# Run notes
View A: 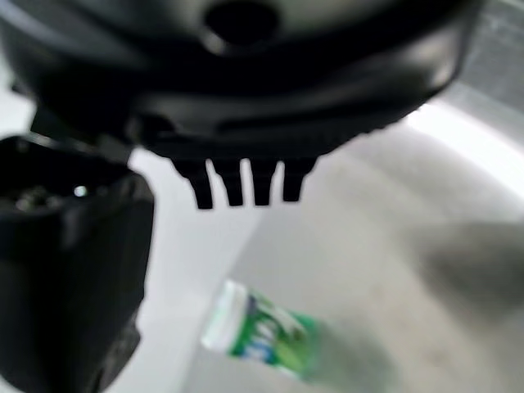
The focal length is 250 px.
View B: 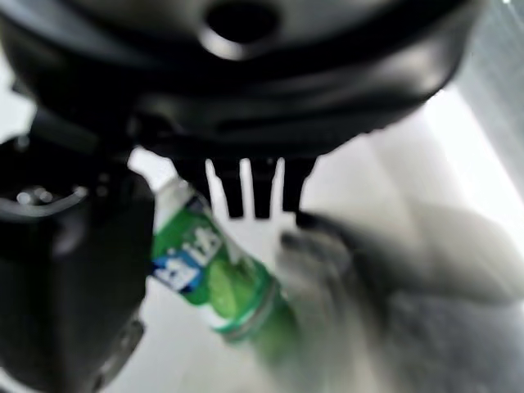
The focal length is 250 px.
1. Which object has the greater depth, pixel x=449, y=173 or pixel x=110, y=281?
pixel x=449, y=173
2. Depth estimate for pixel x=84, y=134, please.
63 mm
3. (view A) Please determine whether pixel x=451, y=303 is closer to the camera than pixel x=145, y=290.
no
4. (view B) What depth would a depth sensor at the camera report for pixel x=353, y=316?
191 mm
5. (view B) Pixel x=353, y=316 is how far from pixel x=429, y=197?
112 mm
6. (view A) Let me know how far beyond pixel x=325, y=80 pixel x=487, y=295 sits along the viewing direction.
95 mm
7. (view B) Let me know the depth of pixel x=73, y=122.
62 mm
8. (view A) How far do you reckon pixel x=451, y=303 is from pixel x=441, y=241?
43 mm
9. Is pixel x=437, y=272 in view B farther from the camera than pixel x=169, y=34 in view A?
yes
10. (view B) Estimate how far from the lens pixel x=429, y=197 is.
198 mm
